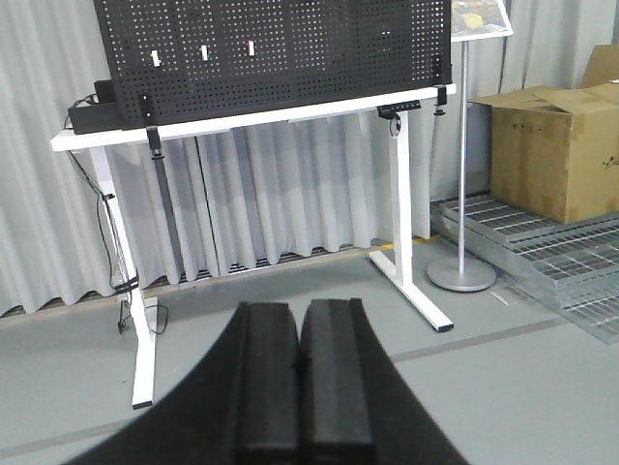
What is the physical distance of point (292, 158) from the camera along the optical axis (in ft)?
7.044

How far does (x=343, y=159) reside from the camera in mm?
2246

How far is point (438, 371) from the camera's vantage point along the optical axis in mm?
1516

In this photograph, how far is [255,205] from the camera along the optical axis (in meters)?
2.198

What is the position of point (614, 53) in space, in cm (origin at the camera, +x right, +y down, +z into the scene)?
(142.9, -71.6, 217.2)

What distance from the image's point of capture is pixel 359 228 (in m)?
2.340

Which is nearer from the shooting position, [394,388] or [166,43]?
[394,388]

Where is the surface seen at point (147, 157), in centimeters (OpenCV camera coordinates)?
(-62.9, -22.7, 199.2)

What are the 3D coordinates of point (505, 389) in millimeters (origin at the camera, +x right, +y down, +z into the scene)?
(605, 521, 1411)

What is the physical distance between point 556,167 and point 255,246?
132.6 cm

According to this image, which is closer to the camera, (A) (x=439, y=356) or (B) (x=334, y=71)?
(B) (x=334, y=71)

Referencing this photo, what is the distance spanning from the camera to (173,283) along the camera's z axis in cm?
218.0

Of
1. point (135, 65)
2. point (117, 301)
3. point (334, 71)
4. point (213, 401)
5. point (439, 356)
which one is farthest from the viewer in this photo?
point (117, 301)

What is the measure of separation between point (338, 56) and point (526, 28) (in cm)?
146.2

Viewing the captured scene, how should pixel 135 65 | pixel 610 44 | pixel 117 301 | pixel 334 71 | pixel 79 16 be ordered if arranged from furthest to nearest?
1. pixel 610 44
2. pixel 117 301
3. pixel 79 16
4. pixel 334 71
5. pixel 135 65

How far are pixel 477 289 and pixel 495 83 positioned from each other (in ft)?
3.693

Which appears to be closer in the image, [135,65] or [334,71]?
[135,65]

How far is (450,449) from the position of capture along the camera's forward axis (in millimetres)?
71

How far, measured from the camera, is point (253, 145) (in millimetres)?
2073

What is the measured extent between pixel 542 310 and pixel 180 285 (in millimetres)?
1498

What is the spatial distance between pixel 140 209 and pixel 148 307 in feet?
1.384

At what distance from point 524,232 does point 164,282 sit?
5.151 feet

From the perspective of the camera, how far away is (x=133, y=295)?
168.0cm
